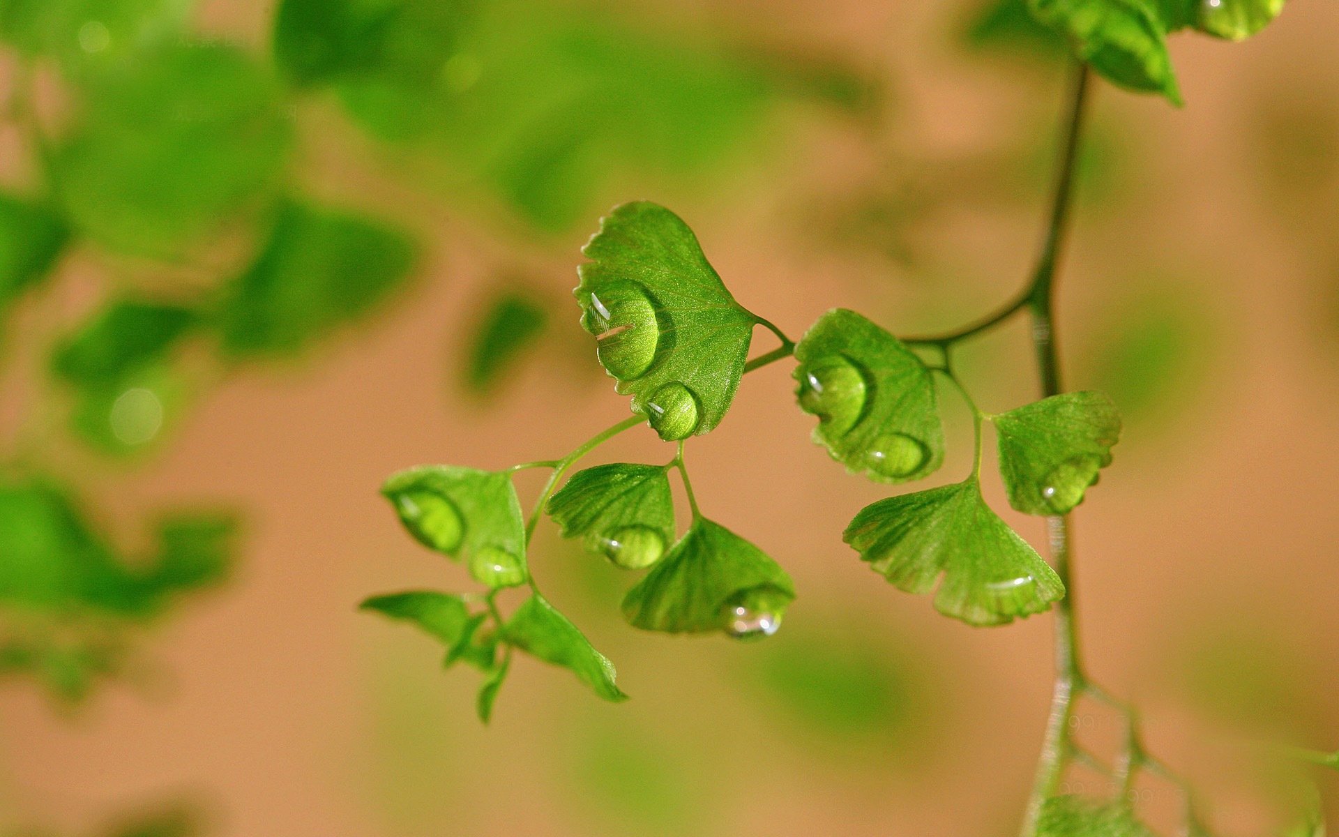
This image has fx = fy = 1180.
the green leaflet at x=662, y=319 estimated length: 1.2 centimeters
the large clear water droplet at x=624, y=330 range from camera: 6.0 centimeters
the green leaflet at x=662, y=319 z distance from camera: 6.1 centimeters
